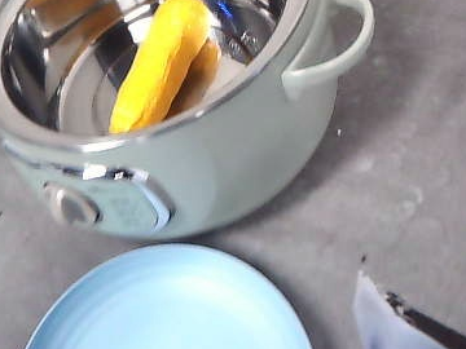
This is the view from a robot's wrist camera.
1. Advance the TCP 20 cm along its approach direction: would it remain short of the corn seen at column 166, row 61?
yes
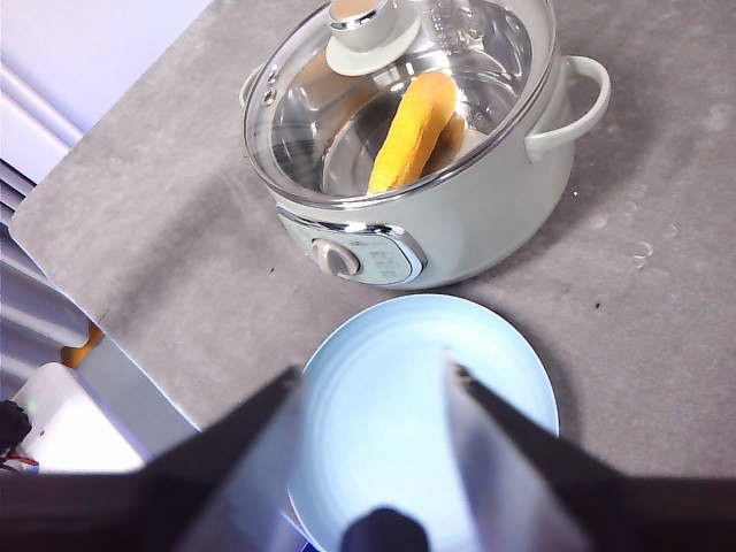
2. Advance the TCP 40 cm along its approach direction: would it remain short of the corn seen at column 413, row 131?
no
